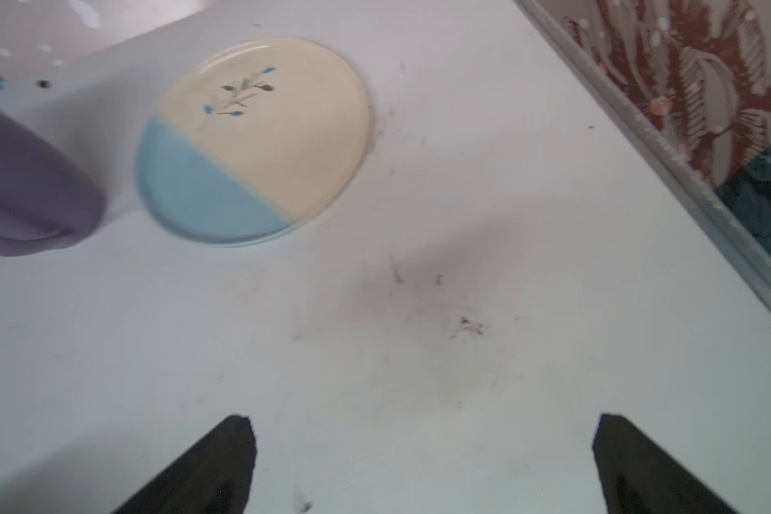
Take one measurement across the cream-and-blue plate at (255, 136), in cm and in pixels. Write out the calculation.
Physical span ~ 21.4 cm
Opposite edges: (156, 219), (350, 67)
Apparent span = sqrt((350 - 156)**2 + (219 - 67)**2) = 246 px
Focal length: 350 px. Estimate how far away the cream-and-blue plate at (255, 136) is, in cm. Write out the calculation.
Depth = focal length * physical span / apparent span = 350 * 21.4 / 246 = 30.4 cm
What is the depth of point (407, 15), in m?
0.368
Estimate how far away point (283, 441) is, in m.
0.229
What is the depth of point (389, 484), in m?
0.216
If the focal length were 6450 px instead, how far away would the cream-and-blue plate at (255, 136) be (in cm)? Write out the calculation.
Depth = focal length * physical span / apparent span = 6450 * 21.4 / 246 = 561.1 cm
